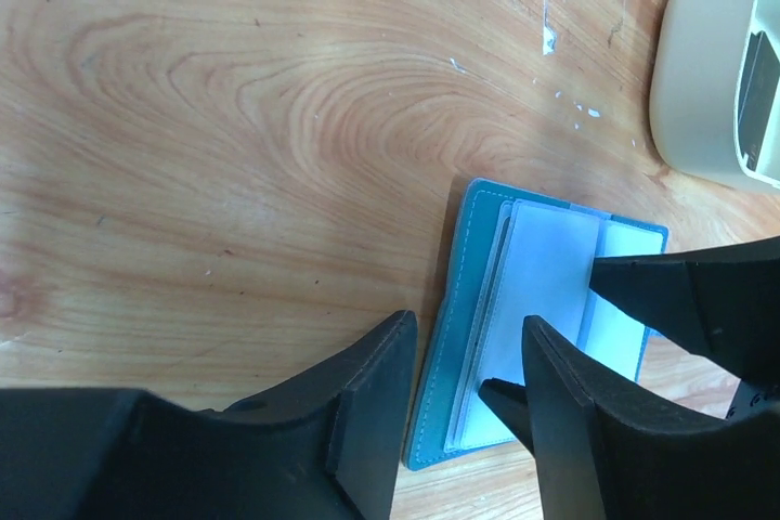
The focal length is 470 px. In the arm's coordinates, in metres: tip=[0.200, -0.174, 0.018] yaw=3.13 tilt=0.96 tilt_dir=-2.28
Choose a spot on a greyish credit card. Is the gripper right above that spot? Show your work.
Greyish credit card: at (761, 78)
Spot straight below the gripper: (438, 315)
Gap right in the image ≈ 0.262 m
Gap up in the image ≈ 0.112 m
Image right, in the arm's axes = (cos(yaw), sin(yaw)) = (cos(3.13), sin(3.13)) = (-1.000, 0.012)
Image up, in the arm's axes = (-sin(yaw), cos(yaw)) = (-0.012, -1.000)
Move = gap right × image right + gap up × image up = 0.262 × (-1.000, 0.012) + 0.112 × (-0.012, -1.000) = (-0.263, -0.109) m
Target = tip + move = (0.200, -0.174) + (-0.263, -0.109) = (-0.063, -0.283) m
Length of the move = √((-0.263)² + (-0.109)²) = 0.285 m
Lined up (within 0.02 m)? 0.285 ≥ 0.02, so no
